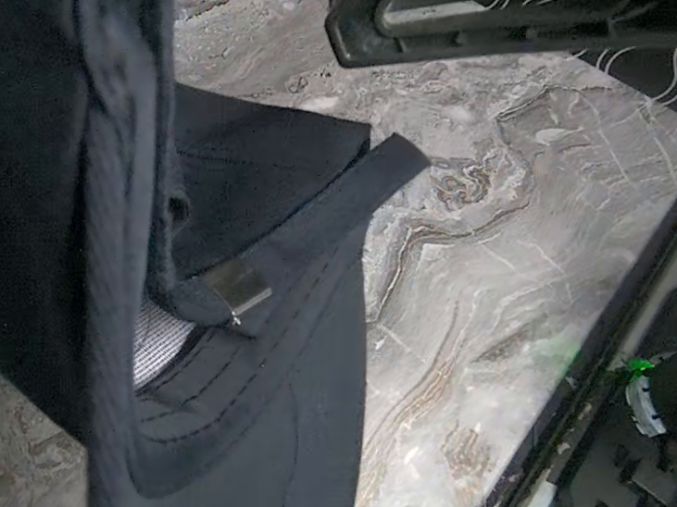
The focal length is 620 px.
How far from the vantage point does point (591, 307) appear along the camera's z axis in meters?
0.514

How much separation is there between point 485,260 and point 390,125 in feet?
0.418

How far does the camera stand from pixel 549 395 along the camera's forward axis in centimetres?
46.2

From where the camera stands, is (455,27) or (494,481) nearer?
(455,27)

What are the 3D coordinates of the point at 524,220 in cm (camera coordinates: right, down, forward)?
(12.3, -1.9, 54.0)

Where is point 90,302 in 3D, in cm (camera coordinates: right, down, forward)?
(-2.9, 0.5, 7.0)

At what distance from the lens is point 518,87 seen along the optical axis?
0.624 meters

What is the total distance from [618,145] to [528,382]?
23.4 centimetres

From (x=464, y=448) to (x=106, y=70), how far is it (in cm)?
38.9

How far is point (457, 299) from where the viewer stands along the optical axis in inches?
19.02

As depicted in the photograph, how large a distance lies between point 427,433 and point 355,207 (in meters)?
0.240

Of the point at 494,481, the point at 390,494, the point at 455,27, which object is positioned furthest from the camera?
the point at 494,481

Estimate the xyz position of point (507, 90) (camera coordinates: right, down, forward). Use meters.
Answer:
(0.124, -0.123, 0.619)

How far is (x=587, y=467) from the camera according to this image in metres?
0.434

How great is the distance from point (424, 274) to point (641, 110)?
0.866 ft

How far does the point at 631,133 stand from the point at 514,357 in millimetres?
241

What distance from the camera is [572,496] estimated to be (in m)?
0.420

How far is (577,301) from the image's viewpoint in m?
0.513

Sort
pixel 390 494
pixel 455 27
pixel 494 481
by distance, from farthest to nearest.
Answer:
pixel 494 481
pixel 390 494
pixel 455 27

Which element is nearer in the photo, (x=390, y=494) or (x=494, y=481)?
(x=390, y=494)

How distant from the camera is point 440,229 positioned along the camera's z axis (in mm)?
512

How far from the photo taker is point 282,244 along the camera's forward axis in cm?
19.6

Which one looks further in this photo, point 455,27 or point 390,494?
point 390,494
